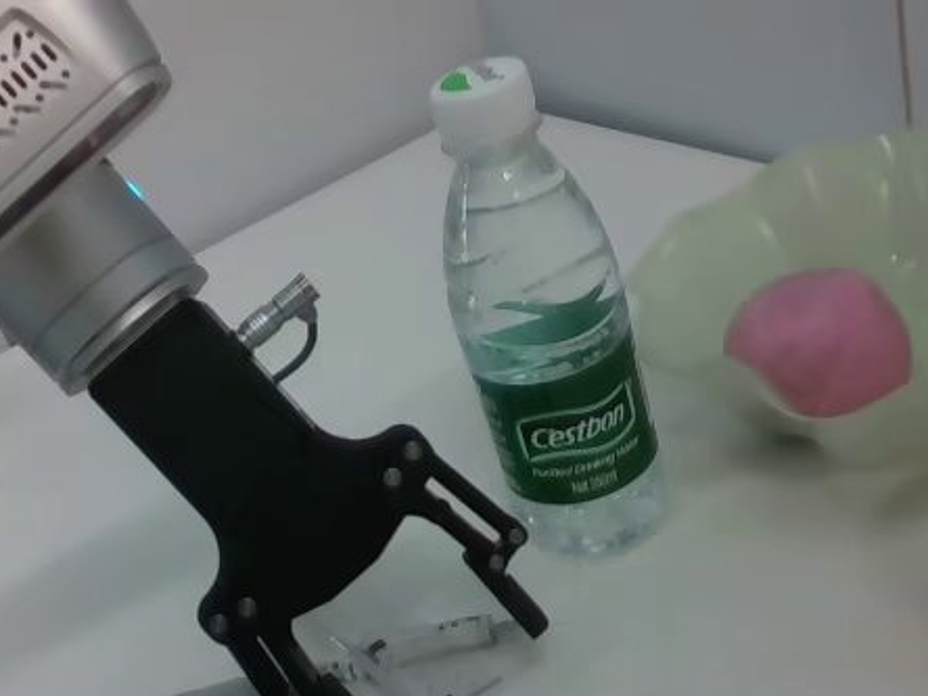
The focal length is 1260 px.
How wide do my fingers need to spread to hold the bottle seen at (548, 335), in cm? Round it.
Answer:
Around 6 centimetres
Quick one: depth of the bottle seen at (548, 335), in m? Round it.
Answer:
Around 0.42 metres
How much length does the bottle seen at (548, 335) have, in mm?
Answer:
Around 181 millimetres
